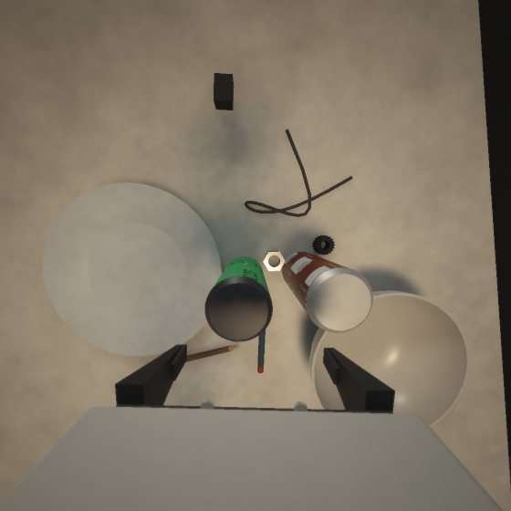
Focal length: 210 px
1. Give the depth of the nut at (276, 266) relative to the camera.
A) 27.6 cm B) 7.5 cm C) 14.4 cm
A) 27.6 cm
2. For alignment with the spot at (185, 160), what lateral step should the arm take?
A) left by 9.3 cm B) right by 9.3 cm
A) left by 9.3 cm
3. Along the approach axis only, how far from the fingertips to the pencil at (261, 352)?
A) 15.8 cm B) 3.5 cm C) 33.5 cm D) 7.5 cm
A) 15.8 cm
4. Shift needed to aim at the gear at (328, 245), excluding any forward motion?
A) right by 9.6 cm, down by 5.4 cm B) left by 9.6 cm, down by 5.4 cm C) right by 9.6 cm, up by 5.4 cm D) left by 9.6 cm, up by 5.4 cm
C) right by 9.6 cm, up by 5.4 cm
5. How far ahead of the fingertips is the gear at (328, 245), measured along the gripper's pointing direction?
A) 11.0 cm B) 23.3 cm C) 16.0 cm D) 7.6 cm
C) 16.0 cm
